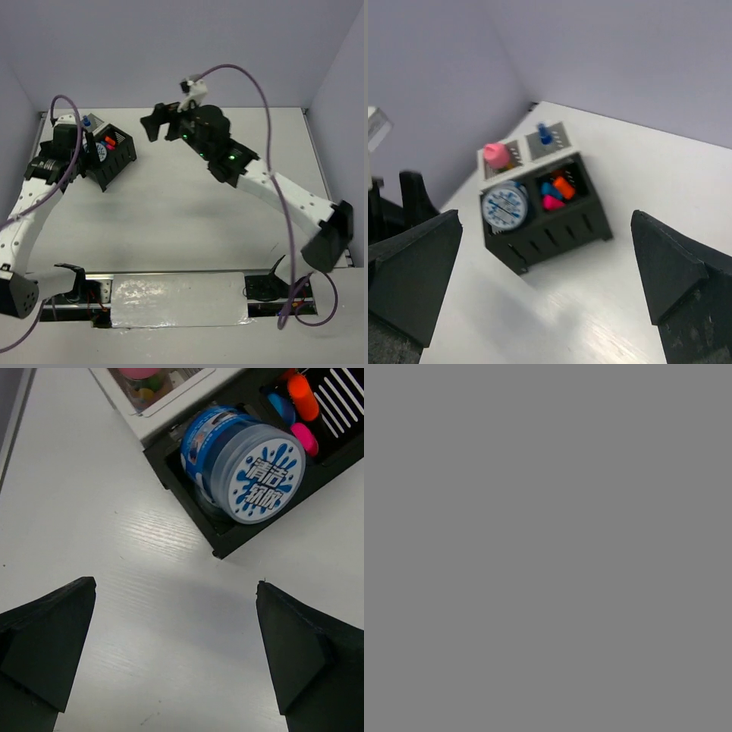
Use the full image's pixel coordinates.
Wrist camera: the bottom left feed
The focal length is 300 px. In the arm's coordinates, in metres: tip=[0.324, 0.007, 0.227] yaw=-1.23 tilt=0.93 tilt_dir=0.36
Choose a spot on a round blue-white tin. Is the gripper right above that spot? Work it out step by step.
Round blue-white tin: pixel (250, 474)
Spot straight below the gripper: (185, 574)
Error right in the picture ≈ 0.045 m
Error up in the picture ≈ 0.067 m
Picture right, in the arm's axes = (cos(yaw), sin(yaw)) = (cos(-1.23), sin(-1.23)) = (0.334, -0.942)
Picture up, in the arm's axes = (-sin(yaw), cos(yaw)) = (0.942, 0.334)
Move = error right × picture right + error up × picture up = 0.045 × (0.334, -0.942) + 0.067 × (0.942, 0.334) = (0.078, -0.020) m
Goal = tip + move = (0.324, 0.007) + (0.078, -0.020) = (0.402, -0.013) m
Distance to move = √(0.078² + (-0.020)²) = 0.081 m
Lined up (within 0.02 m)? 0.081 ≥ 0.02, so no
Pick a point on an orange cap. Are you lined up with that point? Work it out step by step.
Orange cap: pixel (301, 394)
Spot straight below the gripper: (185, 574)
Error right in the picture ≈ 0.096 m
Error up in the picture ≈ 0.151 m
Picture right, in the arm's axes = (cos(yaw), sin(yaw)) = (cos(-1.23), sin(-1.23)) = (0.334, -0.942)
Picture up, in the arm's axes = (-sin(yaw), cos(yaw)) = (0.942, 0.334)
Move = error right × picture right + error up × picture up = 0.096 × (0.334, -0.942) + 0.151 × (0.942, 0.334) = (0.174, -0.040) m
Goal = tip + move = (0.324, 0.007) + (0.174, -0.040) = (0.498, -0.033) m
Distance to move = √(0.174² + (-0.040)²) = 0.179 m
Lined up (within 0.02 m)? 0.179 ≥ 0.02, so no
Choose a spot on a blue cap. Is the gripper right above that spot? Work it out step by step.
Blue cap: pixel (279, 406)
Spot straight below the gripper: (185, 574)
Error right in the picture ≈ 0.079 m
Error up in the picture ≈ 0.142 m
Picture right, in the arm's axes = (cos(yaw), sin(yaw)) = (cos(-1.23), sin(-1.23)) = (0.334, -0.942)
Picture up, in the arm's axes = (-sin(yaw), cos(yaw)) = (0.942, 0.334)
Move = error right × picture right + error up × picture up = 0.079 × (0.334, -0.942) + 0.142 × (0.942, 0.334) = (0.160, -0.027) m
Goal = tip + move = (0.324, 0.007) + (0.160, -0.027) = (0.484, -0.020) m
Distance to move = √(0.160² + (-0.027)²) = 0.162 m
Lined up (within 0.02 m)? 0.162 ≥ 0.02, so no
